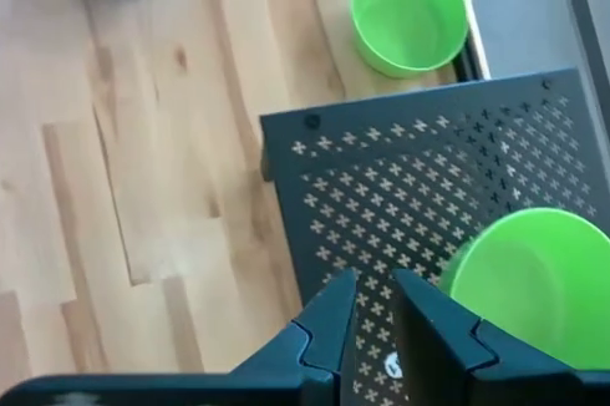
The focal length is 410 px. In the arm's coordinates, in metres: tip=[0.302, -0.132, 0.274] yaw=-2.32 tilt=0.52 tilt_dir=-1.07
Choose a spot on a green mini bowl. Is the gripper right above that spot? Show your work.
Green mini bowl: at (411, 31)
Where the gripper would land: (302, 281)
Gap right in the image ≈ 0.110 m
Gap up in the image ≈ 0.262 m
Image right, in the arm's axes = (cos(yaw), sin(yaw)) = (cos(-2.32), sin(-2.32)) = (-0.681, -0.732)
Image up, in the arm's axes = (-sin(yaw), cos(yaw)) = (0.732, -0.681)
Move = gap right * image right + gap up * image up = 0.110 * (-0.681, -0.732) + 0.262 * (0.732, -0.681) = (0.117, -0.259) m
Target = tip + move = (0.302, -0.132) + (0.117, -0.259) = (0.419, -0.391) m
Distance to move = sqrt(0.117^2 + (-0.259)^2) = 0.284 m
Lined up (within 0.02 m)? 0.284 >= 0.02, so no
